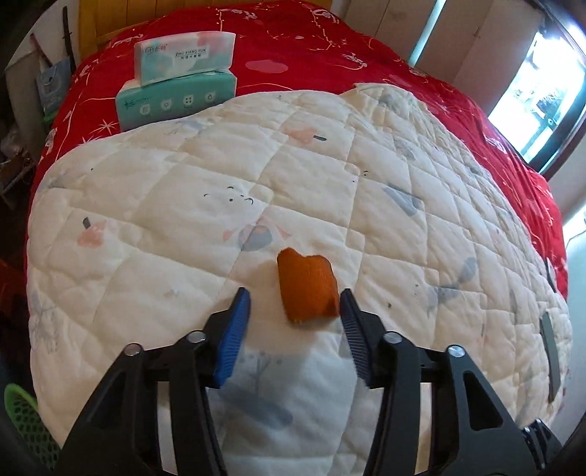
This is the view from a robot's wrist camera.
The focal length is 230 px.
Please tell me the depth of the white quilt at column 183, row 205 as seen from the camera. 136 millimetres
distance the orange peel at column 307, row 289 and the spot at pixel column 294, row 388 54 millimetres
What's the camera's distance to the orange peel at column 307, row 289? 117 millimetres
